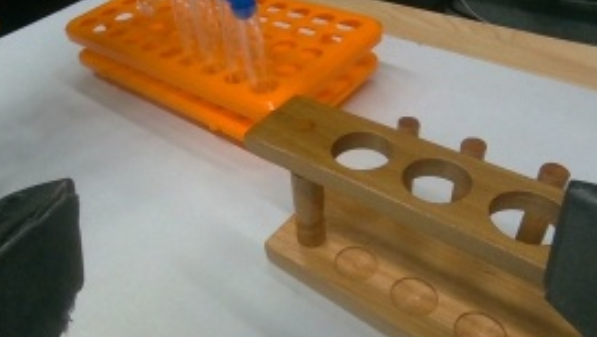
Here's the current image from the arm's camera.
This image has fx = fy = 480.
**Question:** Could you estimate how far the orange rack at pixel <316, 29> is from the camera (cm)?
**Answer:** 34.0 centimeters

**Question:** Looking at this photo, what's the depth of the empty wooden tube rack at pixel <415, 172> (cm)?
**Answer:** 17.7 centimeters

**Question:** What's the range from the camera to the spot at pixel <58, 261> (cm)?
**Answer:** 7.6 centimeters

